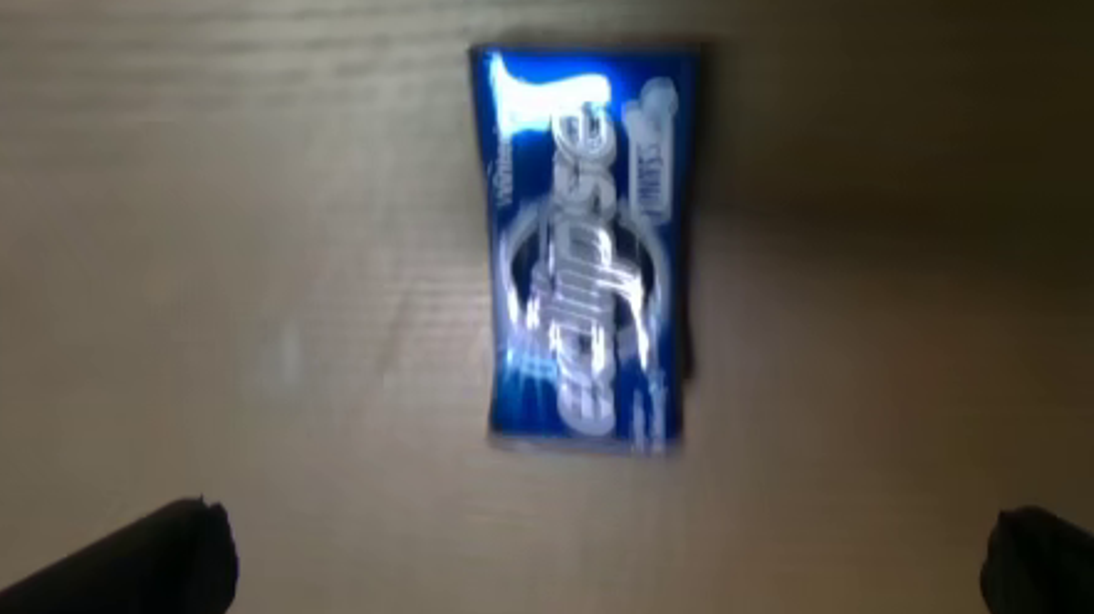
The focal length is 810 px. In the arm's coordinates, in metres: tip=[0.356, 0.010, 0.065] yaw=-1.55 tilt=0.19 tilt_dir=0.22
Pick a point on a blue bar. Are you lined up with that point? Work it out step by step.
Blue bar: pixel (585, 251)
Where the gripper would land: (634, 331)
Gap right in the image ≈ -0.010 m
Gap up in the image ≈ 0.015 m
Image right, in the arm's axes = (cos(yaw), sin(yaw)) = (cos(-1.55), sin(-1.55)) = (0.021, -1.000)
Image up, in the arm's axes = (-sin(yaw), cos(yaw)) = (1.000, 0.021)
Move = gap right × image right + gap up × image up = -0.010 × (0.021, -1.000) + 0.015 × (1.000, 0.021) = (0.015, 0.010) m
Target = tip + move = (0.356, 0.010) + (0.015, 0.010) = (0.371, 0.020) m
Distance to move = √(0.015² + 0.010²) = 0.018 m
Lined up (within 0.02 m)? 0.018 < 0.02, so yes
